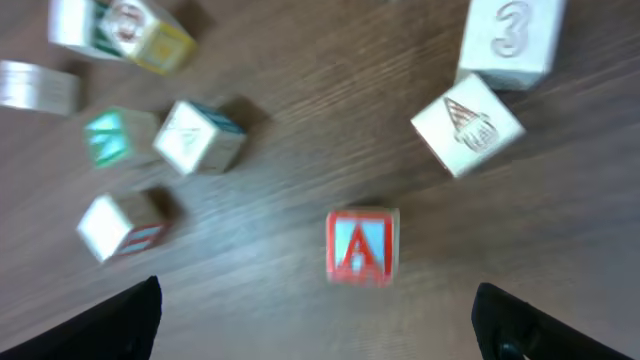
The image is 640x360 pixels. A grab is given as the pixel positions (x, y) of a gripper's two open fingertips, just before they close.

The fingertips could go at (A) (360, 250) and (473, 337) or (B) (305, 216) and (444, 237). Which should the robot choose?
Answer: B

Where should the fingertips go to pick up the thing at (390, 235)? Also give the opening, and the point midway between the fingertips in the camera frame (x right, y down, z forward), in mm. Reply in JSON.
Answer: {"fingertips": [[320, 232], [423, 237]], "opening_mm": 52, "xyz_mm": [27, 28, 164]}

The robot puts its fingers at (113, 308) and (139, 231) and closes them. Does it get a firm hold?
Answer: No

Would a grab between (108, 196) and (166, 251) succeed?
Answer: Yes

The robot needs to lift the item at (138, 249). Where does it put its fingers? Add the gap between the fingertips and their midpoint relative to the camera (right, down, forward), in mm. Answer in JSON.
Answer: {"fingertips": [[98, 192], [183, 246]], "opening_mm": 81, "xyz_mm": [-118, 26, 214]}

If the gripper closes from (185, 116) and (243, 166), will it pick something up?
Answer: Yes

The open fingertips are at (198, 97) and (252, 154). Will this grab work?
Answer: Yes

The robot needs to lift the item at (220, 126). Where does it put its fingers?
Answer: [[178, 98], [263, 169]]

